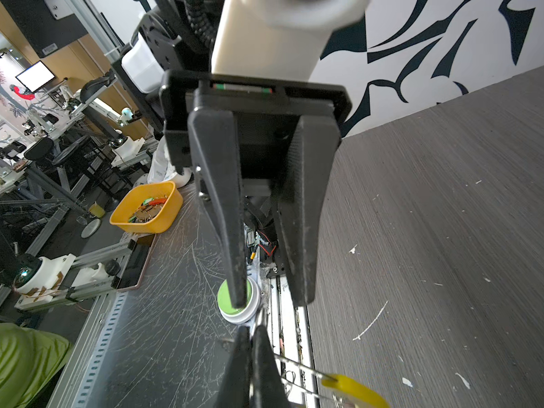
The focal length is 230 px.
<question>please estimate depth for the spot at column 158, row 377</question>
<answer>412 millimeters</answer>
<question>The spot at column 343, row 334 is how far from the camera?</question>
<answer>365 millimeters</answer>
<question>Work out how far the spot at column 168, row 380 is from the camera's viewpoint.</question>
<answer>403 millimeters</answer>
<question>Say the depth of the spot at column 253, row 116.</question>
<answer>110 millimeters</answer>
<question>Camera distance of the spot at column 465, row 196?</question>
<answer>438 millimeters</answer>
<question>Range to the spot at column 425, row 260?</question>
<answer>394 millimeters</answer>
